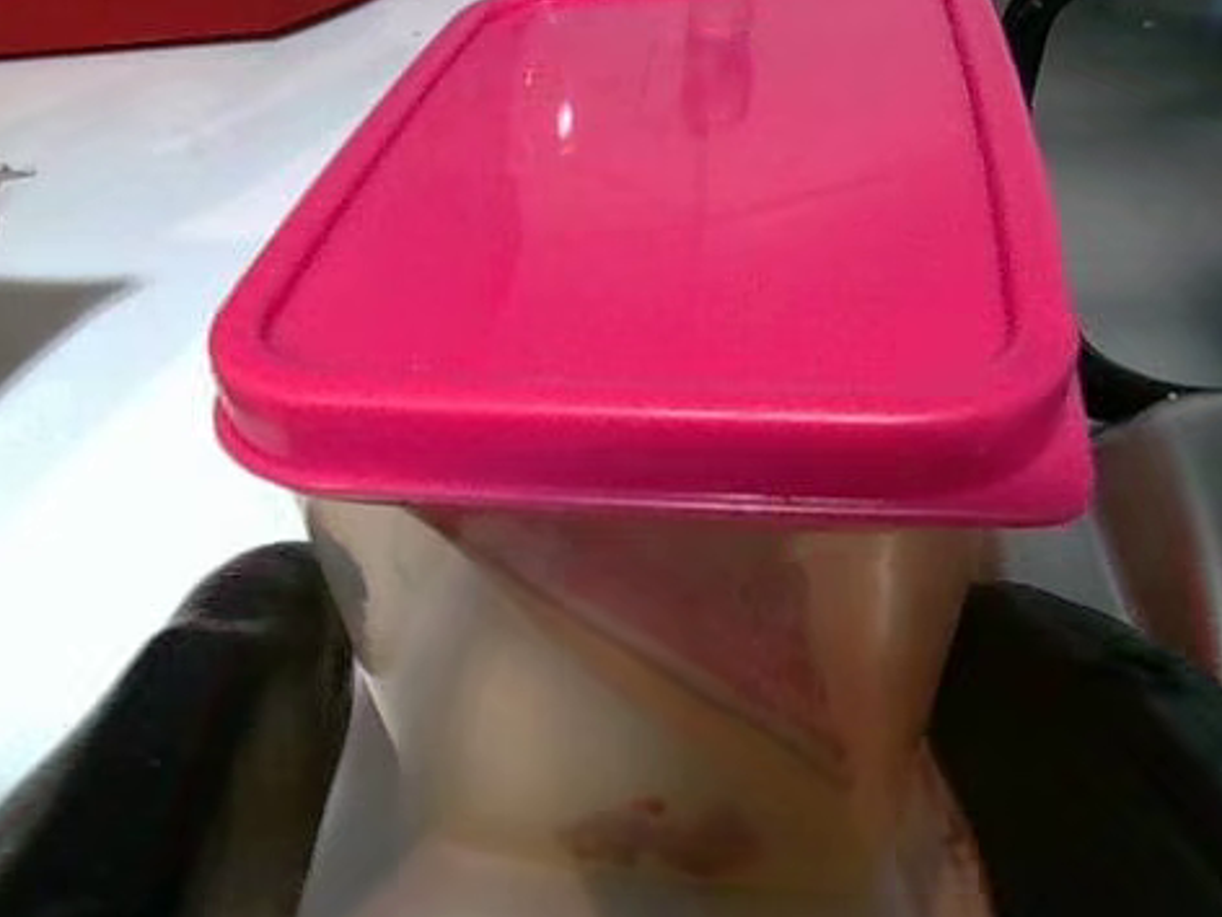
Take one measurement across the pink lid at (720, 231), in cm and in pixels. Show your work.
Physical span ≈ 6.3 cm
Edge pixels: (280, 231), (1055, 231)
Apparent span = 1055 − 280 = 775 px
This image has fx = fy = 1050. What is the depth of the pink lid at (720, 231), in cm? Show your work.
Distance = focal length × physical span / apparent span = 1050 × 6.3 / 775 = 8.5 cm
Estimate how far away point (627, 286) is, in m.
0.081
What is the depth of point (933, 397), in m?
0.063
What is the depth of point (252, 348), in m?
0.076
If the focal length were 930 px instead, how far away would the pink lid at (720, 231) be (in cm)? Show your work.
Distance = focal length × physical span / apparent span = 930 × 6.3 / 775 = 7.6 cm
